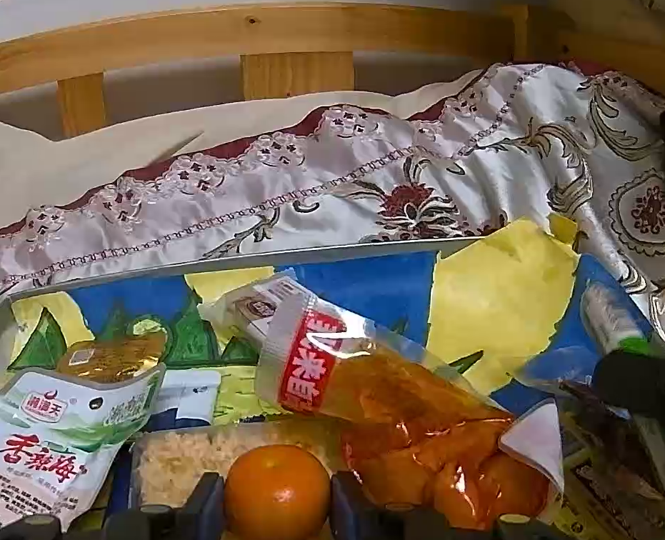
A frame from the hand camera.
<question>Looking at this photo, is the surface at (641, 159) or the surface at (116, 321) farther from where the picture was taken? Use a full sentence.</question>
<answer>Of the two, the surface at (641, 159) and the surface at (116, 321), the farther is the surface at (641, 159).</answer>
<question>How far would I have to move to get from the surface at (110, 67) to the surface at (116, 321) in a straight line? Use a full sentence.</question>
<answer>In the real scene, the surface at (110, 67) and the surface at (116, 321) are separated by 12.2 in, point to point.</answer>
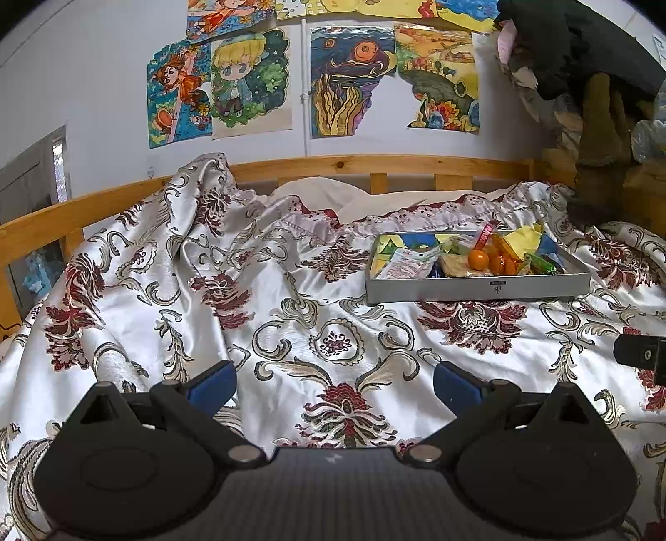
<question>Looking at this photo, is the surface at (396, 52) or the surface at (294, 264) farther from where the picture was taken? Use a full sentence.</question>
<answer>Of the two, the surface at (396, 52) and the surface at (294, 264), the farther is the surface at (396, 52).</answer>
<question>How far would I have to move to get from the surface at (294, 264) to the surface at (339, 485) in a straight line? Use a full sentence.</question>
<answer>In the real scene, the surface at (294, 264) and the surface at (339, 485) are separated by 21.3 in, point to point.</answer>
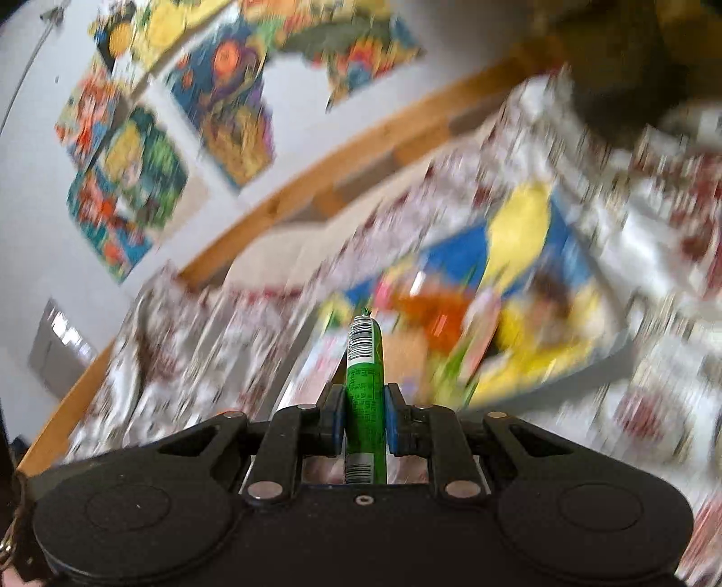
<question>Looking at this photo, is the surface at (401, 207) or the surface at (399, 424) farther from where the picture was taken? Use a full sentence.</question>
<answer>Of the two, the surface at (401, 207) and the surface at (399, 424), the farther is the surface at (401, 207).</answer>
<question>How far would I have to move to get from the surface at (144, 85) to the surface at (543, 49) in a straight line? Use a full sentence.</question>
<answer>In the real scene, the surface at (144, 85) and the surface at (543, 49) are separated by 35.0 in, point to point.</answer>
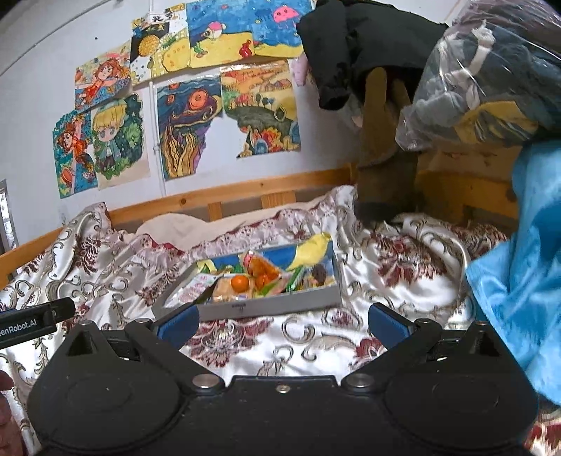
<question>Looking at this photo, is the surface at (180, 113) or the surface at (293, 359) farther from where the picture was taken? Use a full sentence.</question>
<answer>Of the two, the surface at (180, 113) and the surface at (293, 359), the farther is the surface at (180, 113).</answer>
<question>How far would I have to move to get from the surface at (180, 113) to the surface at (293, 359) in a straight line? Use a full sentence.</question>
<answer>In the real scene, the surface at (180, 113) and the surface at (293, 359) are separated by 35.5 in, point to point.</answer>
